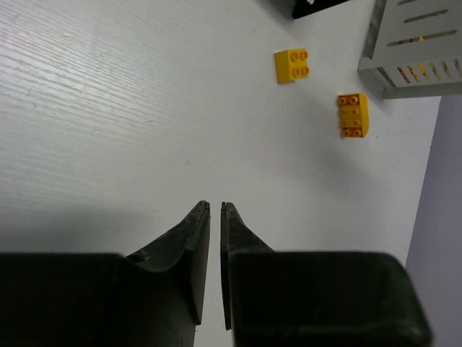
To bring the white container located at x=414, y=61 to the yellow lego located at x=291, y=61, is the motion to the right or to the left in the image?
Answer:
left
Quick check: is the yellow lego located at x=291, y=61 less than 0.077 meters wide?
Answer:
yes
